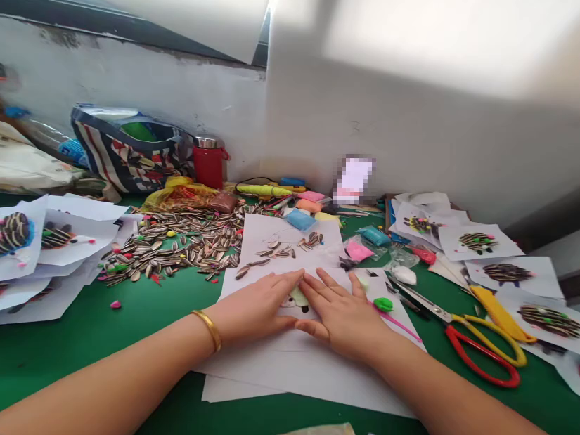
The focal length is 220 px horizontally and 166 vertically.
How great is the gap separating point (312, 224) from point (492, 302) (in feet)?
1.28

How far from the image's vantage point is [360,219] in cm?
57.5

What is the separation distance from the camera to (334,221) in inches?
19.96

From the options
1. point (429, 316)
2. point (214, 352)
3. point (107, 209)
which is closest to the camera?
point (214, 352)

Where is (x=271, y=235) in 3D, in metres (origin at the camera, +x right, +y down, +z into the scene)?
(-0.037, 0.049, 0.457)

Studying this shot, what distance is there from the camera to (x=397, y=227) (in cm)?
52.9

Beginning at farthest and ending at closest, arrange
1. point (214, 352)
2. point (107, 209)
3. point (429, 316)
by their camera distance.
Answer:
1. point (107, 209)
2. point (429, 316)
3. point (214, 352)

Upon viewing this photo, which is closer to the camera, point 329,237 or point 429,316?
point 429,316

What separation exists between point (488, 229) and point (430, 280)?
218 mm

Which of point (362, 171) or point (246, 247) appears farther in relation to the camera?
point (362, 171)

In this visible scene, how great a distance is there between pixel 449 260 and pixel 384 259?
148mm

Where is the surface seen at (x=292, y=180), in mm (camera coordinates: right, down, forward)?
(8, -132, 604)

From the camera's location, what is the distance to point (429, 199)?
0.58 metres

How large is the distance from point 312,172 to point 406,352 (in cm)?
53.0

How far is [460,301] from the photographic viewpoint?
1.353 feet

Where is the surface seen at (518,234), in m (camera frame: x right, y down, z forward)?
(0.863, 0.087, 0.806)

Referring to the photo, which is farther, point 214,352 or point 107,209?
point 107,209

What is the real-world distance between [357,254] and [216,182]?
405mm

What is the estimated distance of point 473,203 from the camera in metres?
0.68

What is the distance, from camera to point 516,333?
1.157 feet

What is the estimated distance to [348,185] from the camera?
0.59 m

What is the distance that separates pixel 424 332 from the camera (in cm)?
34.4

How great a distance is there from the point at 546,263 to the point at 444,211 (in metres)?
0.23
